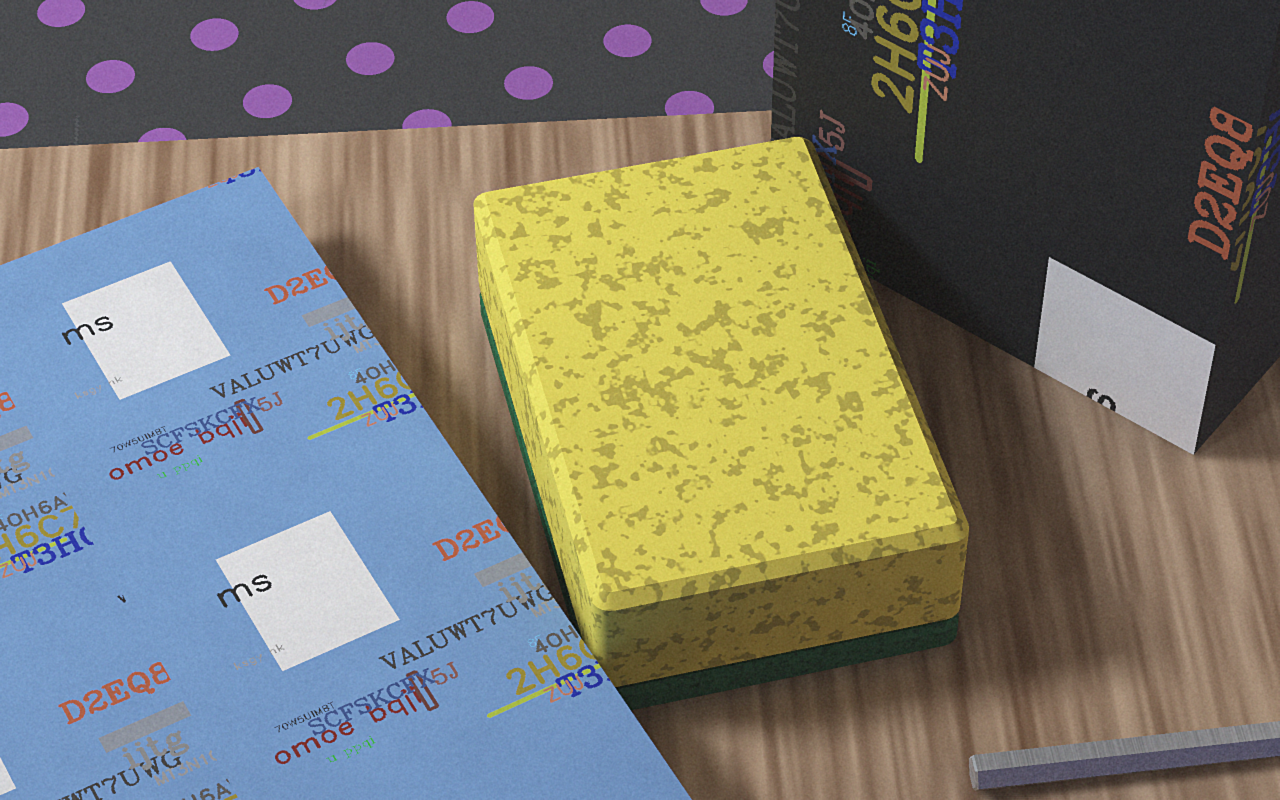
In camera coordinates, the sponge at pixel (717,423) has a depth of 48.7 cm.
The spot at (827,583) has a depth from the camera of 47.4 cm.
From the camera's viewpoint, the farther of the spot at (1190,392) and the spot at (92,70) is the spot at (92,70).
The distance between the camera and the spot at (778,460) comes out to 48.2 cm.
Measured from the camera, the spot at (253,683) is 47.1 cm away.
